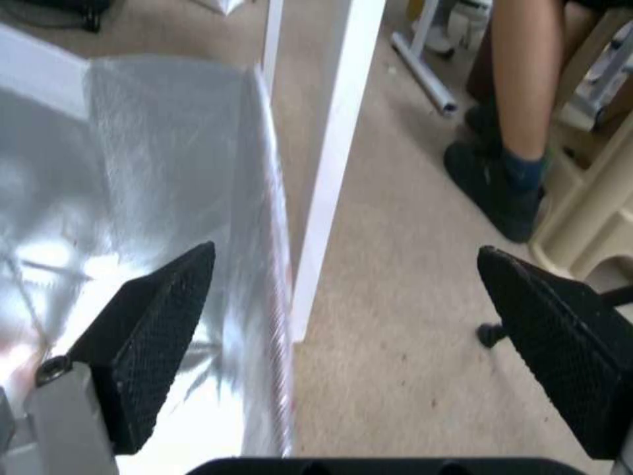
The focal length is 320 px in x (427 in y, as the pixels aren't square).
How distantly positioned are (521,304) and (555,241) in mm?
737

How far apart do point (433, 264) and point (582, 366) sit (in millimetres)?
550

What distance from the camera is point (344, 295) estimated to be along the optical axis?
0.502 metres

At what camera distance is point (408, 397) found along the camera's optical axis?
16.99 inches

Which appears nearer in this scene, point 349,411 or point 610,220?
point 349,411

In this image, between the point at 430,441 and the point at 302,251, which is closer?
the point at 302,251

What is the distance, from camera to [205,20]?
1049 millimetres

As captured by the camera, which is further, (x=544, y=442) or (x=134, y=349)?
(x=544, y=442)

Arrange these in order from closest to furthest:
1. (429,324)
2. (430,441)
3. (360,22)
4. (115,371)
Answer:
(115,371) → (360,22) → (430,441) → (429,324)

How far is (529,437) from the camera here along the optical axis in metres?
0.440

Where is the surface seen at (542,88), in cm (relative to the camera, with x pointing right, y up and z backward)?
(44.7, 22.4, -63.6)

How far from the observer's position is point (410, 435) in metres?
0.401

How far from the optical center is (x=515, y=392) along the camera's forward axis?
478 mm

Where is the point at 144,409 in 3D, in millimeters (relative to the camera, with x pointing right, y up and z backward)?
(-41, -30, -74)

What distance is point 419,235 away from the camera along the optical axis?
25.38 inches

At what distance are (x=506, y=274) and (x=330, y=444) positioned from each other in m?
0.321

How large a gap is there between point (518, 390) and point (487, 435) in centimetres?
9.8

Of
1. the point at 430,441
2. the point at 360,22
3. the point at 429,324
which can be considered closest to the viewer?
the point at 360,22

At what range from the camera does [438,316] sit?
527 mm

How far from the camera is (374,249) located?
58.6 cm

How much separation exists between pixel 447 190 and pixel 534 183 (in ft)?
0.585

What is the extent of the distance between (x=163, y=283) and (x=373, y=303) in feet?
1.476

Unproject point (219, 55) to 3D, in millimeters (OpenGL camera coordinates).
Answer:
(-287, 397, -925)
